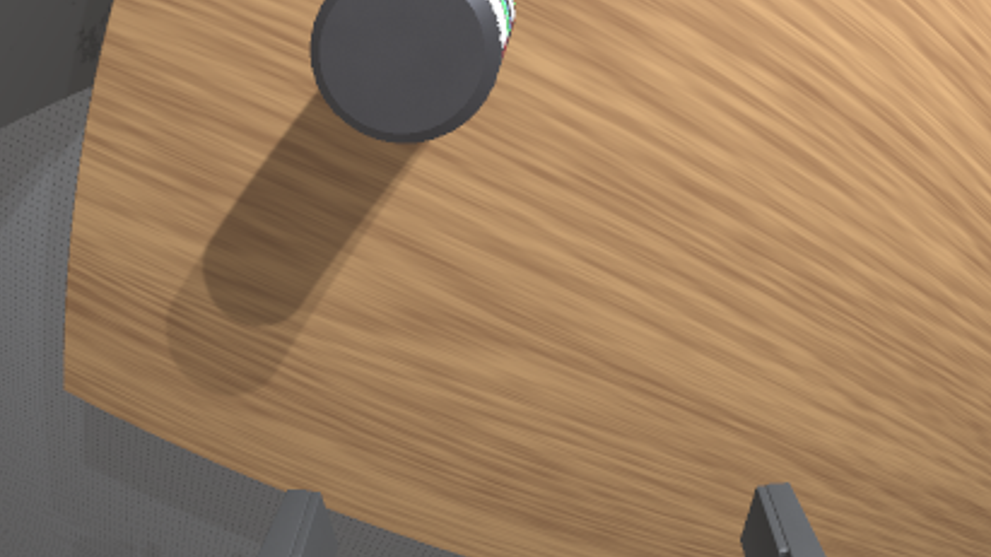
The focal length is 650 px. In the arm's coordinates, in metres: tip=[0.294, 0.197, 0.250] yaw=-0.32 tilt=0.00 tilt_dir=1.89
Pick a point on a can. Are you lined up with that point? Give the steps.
Can: pixel (411, 44)
Going straight down, the gripper lands at: (536, 181)
Error right in the picture ≈ -0.032 m
Error up in the picture ≈ 0.086 m
Picture right, in the arm's axes = (cos(yaw), sin(yaw)) = (cos(-0.32), sin(-0.32)) = (0.949, -0.315)
Picture up, in the arm's axes = (-sin(yaw), cos(yaw)) = (0.315, 0.949)
Move = error right * picture right + error up * picture up = -0.032 * (0.949, -0.315) + 0.086 * (0.315, 0.949) = (-0.003, 0.092) m
Target = tip + move = (0.294, 0.197) + (-0.003, 0.092) = (0.291, 0.289) m
Length of the move = sqrt((-0.003)^2 + 0.092^2) = 0.092 m
Lined up (within 0.02 m)? 0.092 >= 0.02, so no
